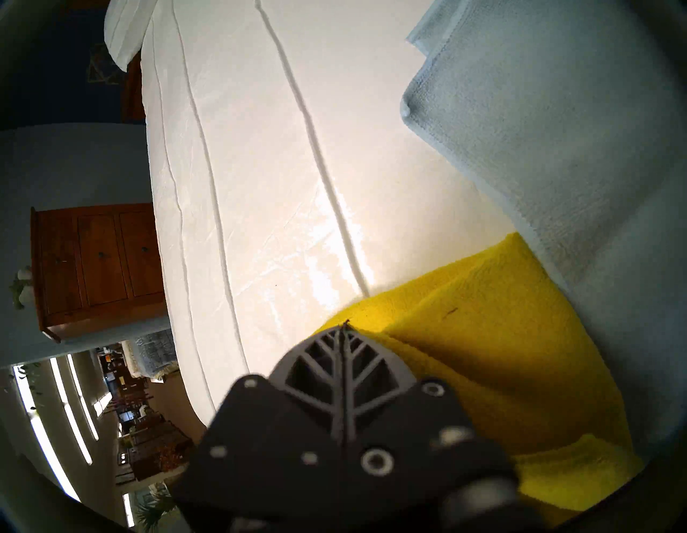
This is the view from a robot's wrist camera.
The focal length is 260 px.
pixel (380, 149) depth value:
0.17 m
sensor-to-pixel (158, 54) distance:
0.62 m
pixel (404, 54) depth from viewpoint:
0.15 m
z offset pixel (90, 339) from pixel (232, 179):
0.93 m
